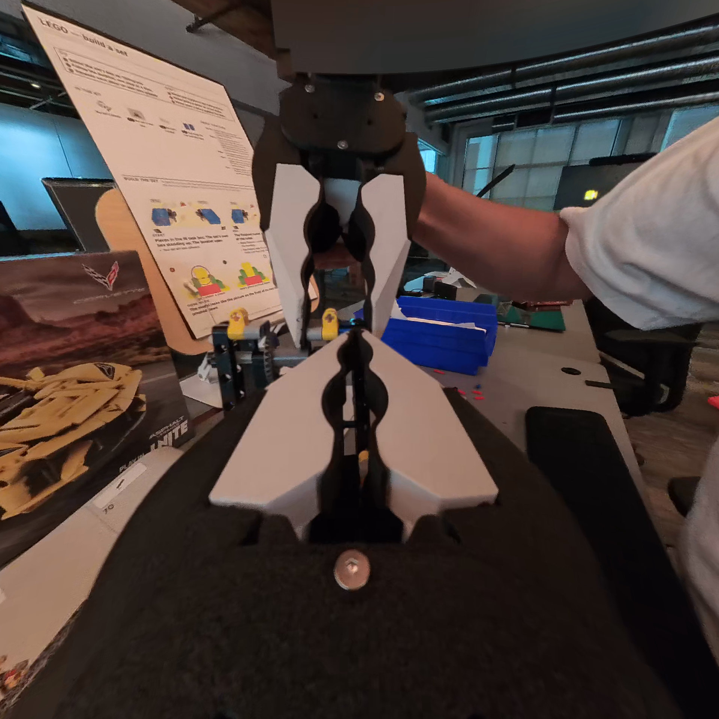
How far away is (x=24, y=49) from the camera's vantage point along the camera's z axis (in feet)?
9.035

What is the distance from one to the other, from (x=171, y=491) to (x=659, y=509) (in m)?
1.639

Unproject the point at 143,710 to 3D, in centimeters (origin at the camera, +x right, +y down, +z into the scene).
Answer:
(-2.6, 4.3, 3.7)

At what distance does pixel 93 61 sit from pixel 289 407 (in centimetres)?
62.4

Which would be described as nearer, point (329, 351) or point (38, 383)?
point (329, 351)

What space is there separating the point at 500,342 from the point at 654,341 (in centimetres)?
45.9

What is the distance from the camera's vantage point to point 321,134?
6.57 inches

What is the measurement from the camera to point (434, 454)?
0.074 metres

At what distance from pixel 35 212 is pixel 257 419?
4061mm

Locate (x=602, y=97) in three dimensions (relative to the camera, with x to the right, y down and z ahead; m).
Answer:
(3.904, -4.205, 4.849)

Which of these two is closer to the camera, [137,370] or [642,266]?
[642,266]

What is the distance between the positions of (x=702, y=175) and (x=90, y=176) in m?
4.265

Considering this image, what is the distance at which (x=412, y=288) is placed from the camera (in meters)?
1.397

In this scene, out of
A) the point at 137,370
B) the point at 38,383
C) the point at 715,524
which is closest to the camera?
the point at 715,524

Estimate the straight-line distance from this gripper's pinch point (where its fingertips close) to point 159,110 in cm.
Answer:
57.4

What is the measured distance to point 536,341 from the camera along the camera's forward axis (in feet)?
2.594

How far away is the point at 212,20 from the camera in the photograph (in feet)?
10.347

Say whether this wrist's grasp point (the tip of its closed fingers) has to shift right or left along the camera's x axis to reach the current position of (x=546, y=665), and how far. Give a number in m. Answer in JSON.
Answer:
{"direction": "right", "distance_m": 0.025}

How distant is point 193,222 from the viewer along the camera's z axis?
18.35 inches

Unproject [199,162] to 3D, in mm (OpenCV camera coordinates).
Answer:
(-264, -325, 497)

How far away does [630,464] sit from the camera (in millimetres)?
383

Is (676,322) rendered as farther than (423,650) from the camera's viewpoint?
Yes

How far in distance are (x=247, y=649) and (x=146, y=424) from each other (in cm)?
42.6

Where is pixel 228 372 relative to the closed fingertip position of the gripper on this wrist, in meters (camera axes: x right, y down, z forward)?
(-0.069, 0.021, 0.006)

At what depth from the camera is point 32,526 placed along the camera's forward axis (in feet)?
0.966

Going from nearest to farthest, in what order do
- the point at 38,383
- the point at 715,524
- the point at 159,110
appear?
the point at 715,524, the point at 38,383, the point at 159,110

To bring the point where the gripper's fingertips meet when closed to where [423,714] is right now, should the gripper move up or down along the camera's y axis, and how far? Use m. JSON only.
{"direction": "down", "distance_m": 0.058}
